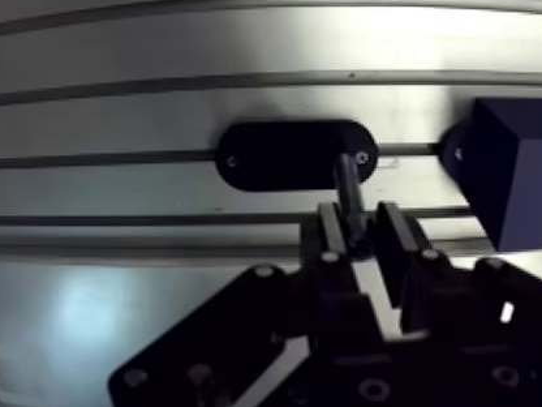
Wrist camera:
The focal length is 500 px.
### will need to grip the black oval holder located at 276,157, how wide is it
approx. 0.042 meters

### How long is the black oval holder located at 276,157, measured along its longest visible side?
approx. 0.104 meters

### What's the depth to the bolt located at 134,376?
approx. 0.092 meters

